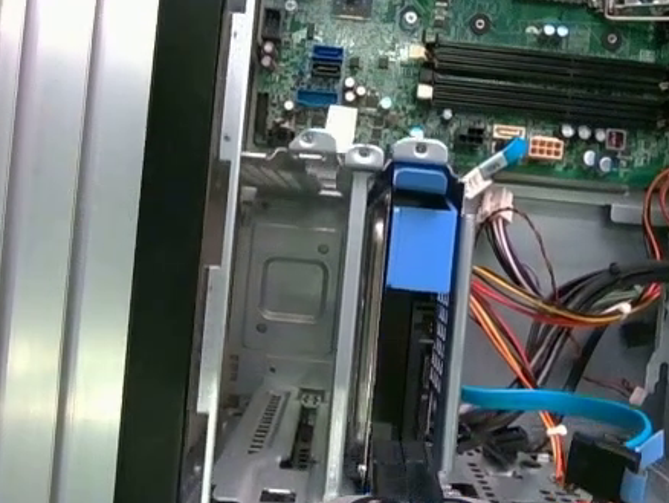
For this image, determine the depth of the disk @ (402, 366). Answer in centimetres.
Answer:
Somewhere near 19.8 cm.
quick q: the spot at pixel (84, 11) under 68 cm from the cam? Write 1 for yes and 0 for no.
Answer:
1
Relative to the camera, is the spot at pixel (206, 439) nearer than the spot at pixel (298, 260)? Write 1 for yes and 0 for no.
Answer:
1
Okay, the spot at pixel (316, 161) versus the spot at pixel (158, 283): which one's closer to the camera?
Answer:
Pretty sure it's the spot at pixel (158, 283).
please estimate depth for the spot at pixel (576, 57)
Answer in centimetres.
Answer:
I'd estimate 32.2 cm.
Compute the depth of the spot at pixel (403, 104) in camera coordinates. Answer in centimetres.
Answer:
Depth: 32.9 cm.
I'd like to know the distance between the spot at pixel (158, 283) and the disk @ (402, 366). Answer in centimetres.
Answer:
8.1 cm
